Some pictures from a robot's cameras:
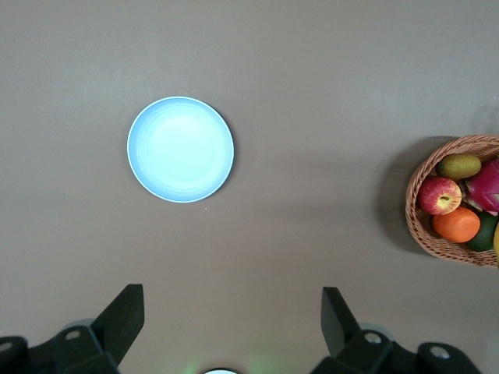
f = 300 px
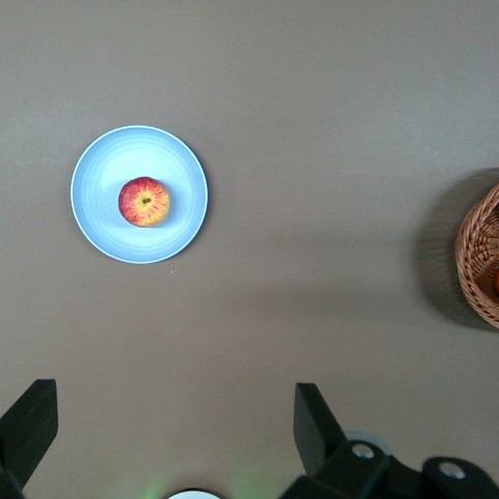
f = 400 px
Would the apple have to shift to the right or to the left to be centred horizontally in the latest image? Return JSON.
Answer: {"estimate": "right"}
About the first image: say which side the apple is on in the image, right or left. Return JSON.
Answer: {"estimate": "right"}
